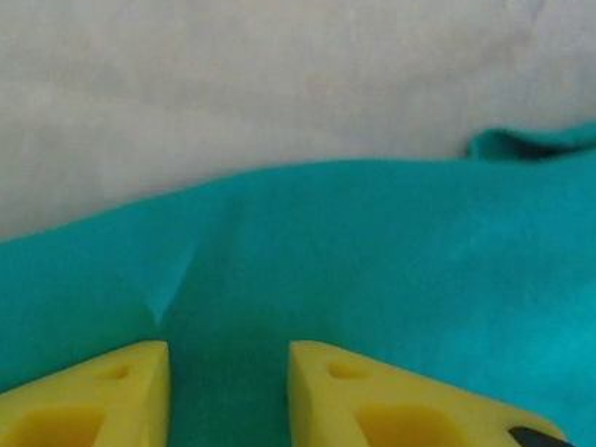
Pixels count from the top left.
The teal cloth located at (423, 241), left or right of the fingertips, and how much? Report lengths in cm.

Roughly 3.8cm right.

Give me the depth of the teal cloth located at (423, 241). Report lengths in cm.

Somewhere near 11.2cm.

